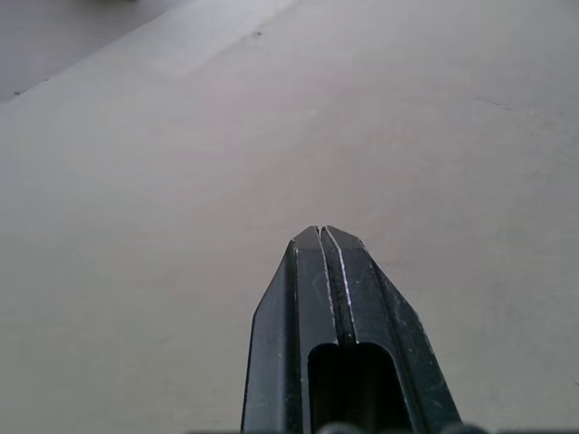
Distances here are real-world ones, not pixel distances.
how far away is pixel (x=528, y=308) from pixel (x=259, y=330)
Roughly 10.4 centimeters.
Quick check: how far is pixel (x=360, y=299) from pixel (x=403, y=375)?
Roughly 1.5 centimeters.
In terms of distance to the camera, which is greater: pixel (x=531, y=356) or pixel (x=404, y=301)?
Pixel (x=531, y=356).
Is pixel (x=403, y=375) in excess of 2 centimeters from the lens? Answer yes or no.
Yes.
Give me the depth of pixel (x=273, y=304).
Roughly 6.8 centimeters.
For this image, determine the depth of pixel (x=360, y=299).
Roughly 6.7 centimeters.
